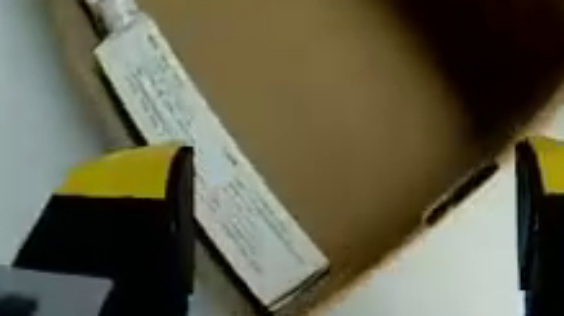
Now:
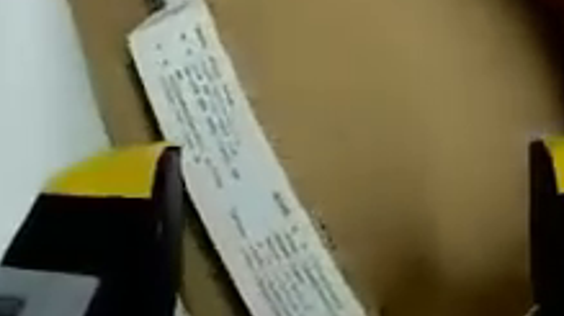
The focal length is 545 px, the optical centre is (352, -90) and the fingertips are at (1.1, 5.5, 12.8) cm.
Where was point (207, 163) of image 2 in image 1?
[168, 134]
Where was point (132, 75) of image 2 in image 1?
[102, 80]
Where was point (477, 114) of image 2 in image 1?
[371, 83]
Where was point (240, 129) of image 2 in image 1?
[191, 105]
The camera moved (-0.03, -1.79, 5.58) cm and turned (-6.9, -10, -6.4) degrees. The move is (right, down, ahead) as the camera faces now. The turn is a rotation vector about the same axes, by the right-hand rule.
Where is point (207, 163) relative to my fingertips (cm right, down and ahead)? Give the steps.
Same point in image 1: (168, 134)
Lens distortion: noticeable, but triangulation still works here
Without the rotation = (168, 134) rotated by (6.9, 10, 6.4) degrees = (256, 38)
Disparity in y = 38 - 163 = -125 px
Pixels from centre = 38 - (-90) = 128 px
Depth = (focal length * move down - pixels from centre * move ahead) / disparity = (545 * (-1.79) - 128 * 5.58) / (-125) = (-975.55 - 714.24) / (-125) = -1689.79 / (-125) = 13.5 cm
Right of the camera: about -4.0 cm
Down from the camera: about 7.0 cm
From the fingertips = (right, down, depth) - fingertips = (-4.0, 7.0, 13.5) - (1.1, 5.5, 12.8) = (-5.1, 1.5, 0.7) cm
If I closed now, would that point be between the fingertips? no
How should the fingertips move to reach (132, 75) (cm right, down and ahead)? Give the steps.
Same point in image 1: (102, 80)
Lens distortion: noticeable, but triangulation still works here
Without the rotation = (102, 80) rotated by (6.9, 10, 6.4) degrees = (202, -19)
Disparity in y = -19 - 75 = -94 px
Pixels from centre = -19 - (-90) = 71 px
Depth = (focal length * move down - pixels from centre * move ahead) / disparity = (545 * (-1.79) - 71 * 5.58) / (-94) = (-975.55 - 396.18) / (-94) = -1371.73 / (-94) = 14.6 cm
Right of the camera: about -6.5 cm
Down from the camera: about 4.9 cm
From the fingertips = (right, down, depth) - fingertips = (-6.5, 4.9, 14.6) - (1.1, 5.5, 12.8) = (-7.6, -0.6, 1.8) cm
If I closed now, would that point be between the fingertips? no
